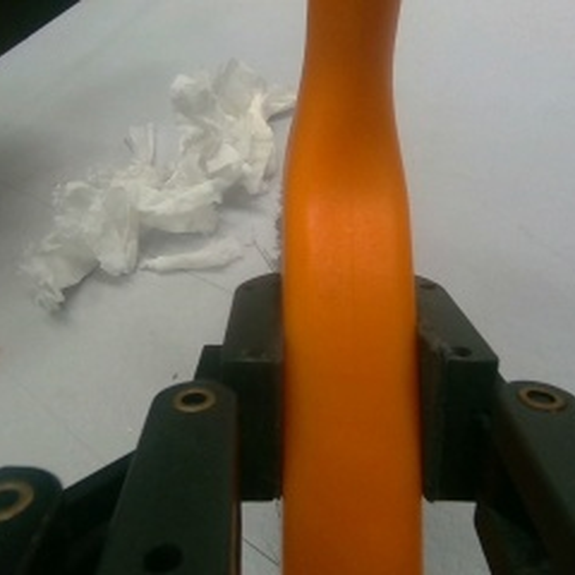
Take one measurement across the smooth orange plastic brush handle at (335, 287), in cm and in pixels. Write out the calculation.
Real size ≈ 2.1 cm
Opposite edges: (286, 287), (413, 287)
Size in the image = 413 − 286 = 127 px
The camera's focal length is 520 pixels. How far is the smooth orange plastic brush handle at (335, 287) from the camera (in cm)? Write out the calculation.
Distance from the camera = focal length × real size / size in the image = 520 × 2.1 / 127 = 8.6 cm
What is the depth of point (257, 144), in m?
0.305
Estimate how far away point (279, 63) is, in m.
0.384
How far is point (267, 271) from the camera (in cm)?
25.5
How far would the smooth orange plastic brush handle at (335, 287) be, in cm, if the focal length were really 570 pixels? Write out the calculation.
Distance from the camera = focal length × real size / size in the image = 570 × 2.1 / 127 = 9.4 cm
